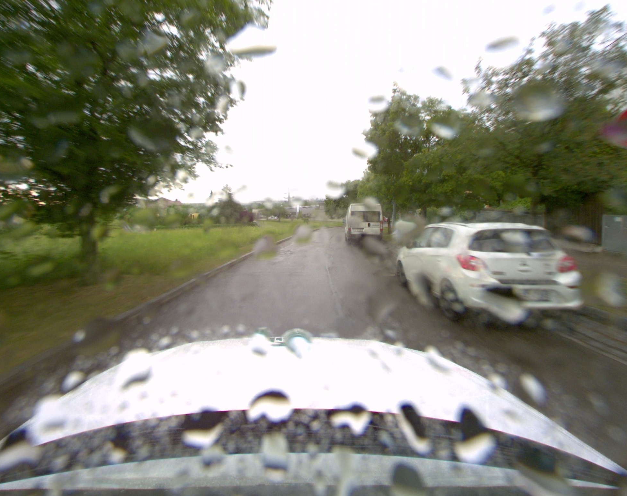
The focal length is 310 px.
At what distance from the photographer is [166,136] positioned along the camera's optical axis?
6.51 m

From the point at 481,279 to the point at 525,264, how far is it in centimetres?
60

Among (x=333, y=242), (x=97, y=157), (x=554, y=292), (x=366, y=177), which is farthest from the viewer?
(x=366, y=177)

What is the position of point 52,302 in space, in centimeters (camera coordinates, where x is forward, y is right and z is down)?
(501, -448, 93)

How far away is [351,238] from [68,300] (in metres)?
15.6

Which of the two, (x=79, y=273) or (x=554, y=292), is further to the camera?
(x=79, y=273)

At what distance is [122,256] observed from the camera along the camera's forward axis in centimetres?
871

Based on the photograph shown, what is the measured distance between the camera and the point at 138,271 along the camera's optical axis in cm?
779

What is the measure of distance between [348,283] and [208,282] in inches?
138

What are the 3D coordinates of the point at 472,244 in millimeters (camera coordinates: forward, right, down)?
(4778, 2248, -76)

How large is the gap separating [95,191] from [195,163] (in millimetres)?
3722

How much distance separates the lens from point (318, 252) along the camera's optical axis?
49.5 ft

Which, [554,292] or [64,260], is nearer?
[554,292]

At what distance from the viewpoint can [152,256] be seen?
912 centimetres

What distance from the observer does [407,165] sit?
13.2 m

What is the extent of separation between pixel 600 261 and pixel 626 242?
2.07 m

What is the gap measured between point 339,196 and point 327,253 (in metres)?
53.7

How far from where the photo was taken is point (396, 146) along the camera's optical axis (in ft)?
43.9

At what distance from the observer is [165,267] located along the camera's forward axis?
8391 mm

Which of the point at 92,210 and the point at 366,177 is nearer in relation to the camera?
the point at 92,210

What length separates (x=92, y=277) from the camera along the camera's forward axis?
6.07 meters

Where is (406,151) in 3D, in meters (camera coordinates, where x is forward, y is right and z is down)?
(13.68, 3.92, -4.12)

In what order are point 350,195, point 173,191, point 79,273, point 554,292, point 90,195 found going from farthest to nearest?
point 350,195
point 173,191
point 79,273
point 90,195
point 554,292
